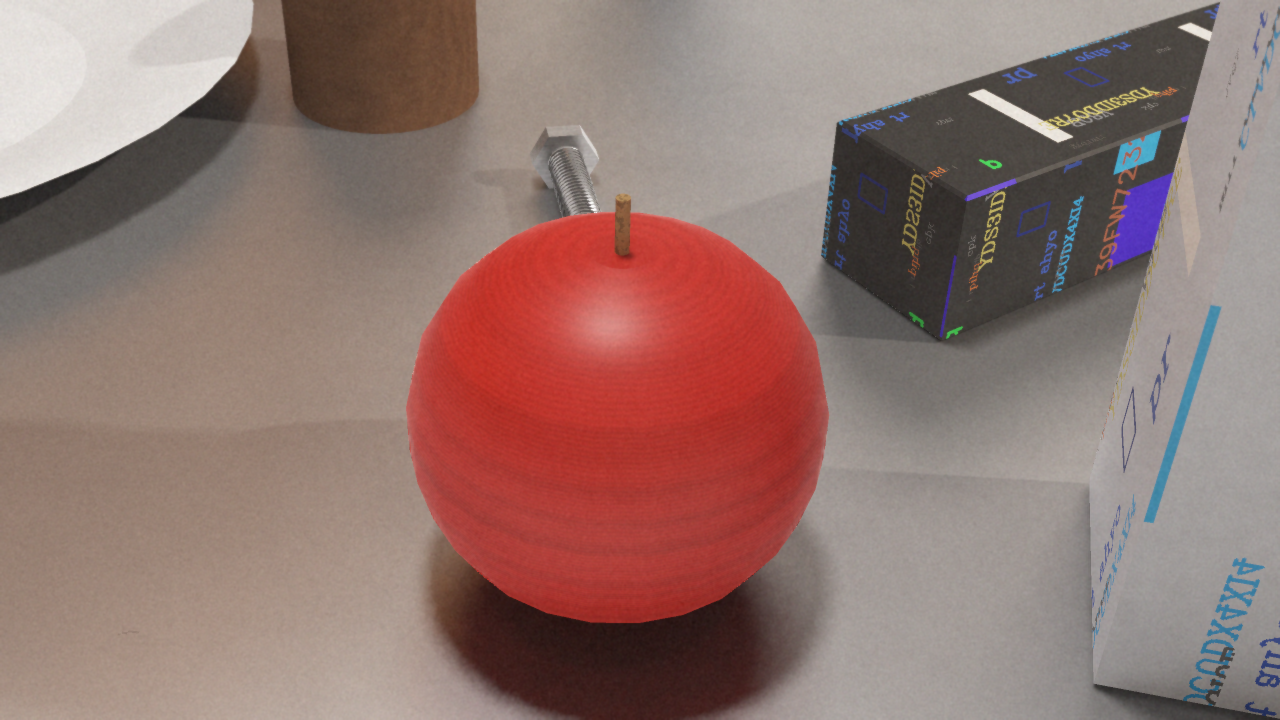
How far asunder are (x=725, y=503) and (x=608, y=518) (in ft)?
0.062

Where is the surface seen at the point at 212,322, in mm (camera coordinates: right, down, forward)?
(-99, -9, 342)

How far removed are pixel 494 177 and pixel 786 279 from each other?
0.089 m

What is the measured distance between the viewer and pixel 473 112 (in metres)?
0.431

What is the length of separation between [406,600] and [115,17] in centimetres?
26.8

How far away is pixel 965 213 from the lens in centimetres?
32.3

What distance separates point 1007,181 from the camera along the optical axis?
1.073 ft

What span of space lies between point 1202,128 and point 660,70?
23.9 cm

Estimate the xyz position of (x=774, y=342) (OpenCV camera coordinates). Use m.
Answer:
(0.022, -0.003, 0.240)

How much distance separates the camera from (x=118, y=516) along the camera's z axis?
0.288 metres

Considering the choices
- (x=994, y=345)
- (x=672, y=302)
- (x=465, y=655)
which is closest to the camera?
(x=672, y=302)

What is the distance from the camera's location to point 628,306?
233 mm

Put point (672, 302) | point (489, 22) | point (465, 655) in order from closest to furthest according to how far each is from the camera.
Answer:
point (672, 302) → point (465, 655) → point (489, 22)

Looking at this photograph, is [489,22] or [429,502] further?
[489,22]

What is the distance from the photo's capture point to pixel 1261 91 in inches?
7.92

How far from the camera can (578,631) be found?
10.51 inches

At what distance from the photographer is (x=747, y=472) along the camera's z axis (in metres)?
0.234

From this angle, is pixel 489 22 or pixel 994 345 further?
pixel 489 22

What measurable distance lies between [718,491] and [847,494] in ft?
0.243

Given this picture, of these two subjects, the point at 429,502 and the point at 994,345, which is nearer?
the point at 429,502

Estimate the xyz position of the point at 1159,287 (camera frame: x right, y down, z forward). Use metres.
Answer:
(0.090, -0.013, 0.257)

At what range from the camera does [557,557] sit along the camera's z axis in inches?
9.24

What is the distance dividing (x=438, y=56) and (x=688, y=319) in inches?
8.11
